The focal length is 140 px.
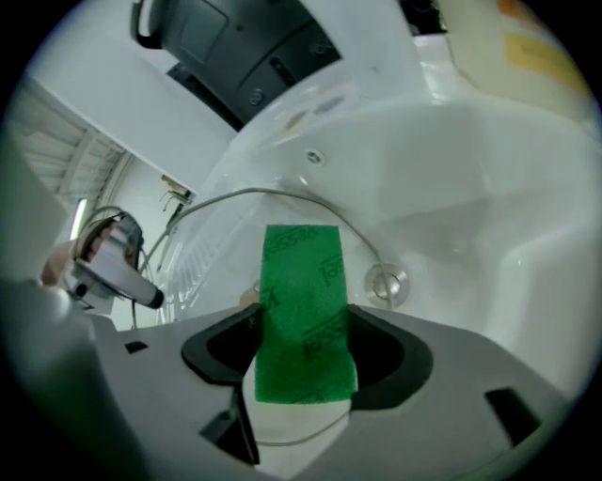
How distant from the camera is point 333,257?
10.9 centimetres

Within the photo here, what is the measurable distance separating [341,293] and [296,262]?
4.3 centimetres

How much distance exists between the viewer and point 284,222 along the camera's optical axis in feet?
0.815

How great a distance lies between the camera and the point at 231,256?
24.2 cm

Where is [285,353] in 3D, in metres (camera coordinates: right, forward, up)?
(-0.013, 0.092, -0.092)

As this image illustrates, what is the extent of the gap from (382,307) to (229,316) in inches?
6.96

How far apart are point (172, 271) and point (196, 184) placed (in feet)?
0.849

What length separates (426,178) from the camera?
0.304 feet

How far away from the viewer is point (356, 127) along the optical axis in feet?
0.315

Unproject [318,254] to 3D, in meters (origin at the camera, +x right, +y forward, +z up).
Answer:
(0.013, 0.111, -0.014)

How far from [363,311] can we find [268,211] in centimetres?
21.6

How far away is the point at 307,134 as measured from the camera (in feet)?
0.430

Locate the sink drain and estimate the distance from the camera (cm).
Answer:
(385, 282), 16.9 cm

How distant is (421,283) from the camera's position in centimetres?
14.1

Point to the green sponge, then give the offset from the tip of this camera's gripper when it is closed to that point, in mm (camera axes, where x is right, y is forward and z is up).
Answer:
(303, 310), offset (8, -6, -3)

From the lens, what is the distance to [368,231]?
0.650 feet

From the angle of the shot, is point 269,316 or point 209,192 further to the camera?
point 209,192

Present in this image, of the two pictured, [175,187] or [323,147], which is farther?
[175,187]

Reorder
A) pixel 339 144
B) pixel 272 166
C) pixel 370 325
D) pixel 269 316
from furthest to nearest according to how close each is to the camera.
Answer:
pixel 272 166 → pixel 339 144 → pixel 269 316 → pixel 370 325
